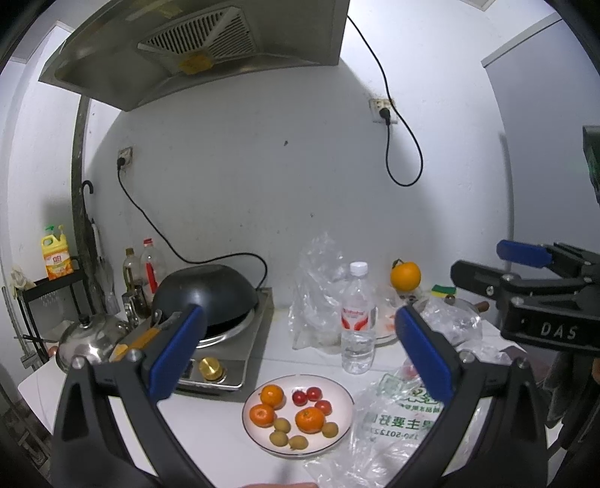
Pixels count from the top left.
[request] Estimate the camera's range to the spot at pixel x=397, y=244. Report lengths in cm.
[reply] Approx. 70.2 centimetres
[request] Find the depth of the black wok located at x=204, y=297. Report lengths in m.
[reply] Approx. 0.479 metres
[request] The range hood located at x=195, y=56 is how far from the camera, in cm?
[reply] Approx. 44.9 centimetres
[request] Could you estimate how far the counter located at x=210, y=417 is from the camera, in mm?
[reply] Approx. 293 millimetres
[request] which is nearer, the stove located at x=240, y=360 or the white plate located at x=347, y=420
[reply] The white plate
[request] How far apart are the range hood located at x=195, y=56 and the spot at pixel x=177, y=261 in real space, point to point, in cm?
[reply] Approx. 68.9 centimetres
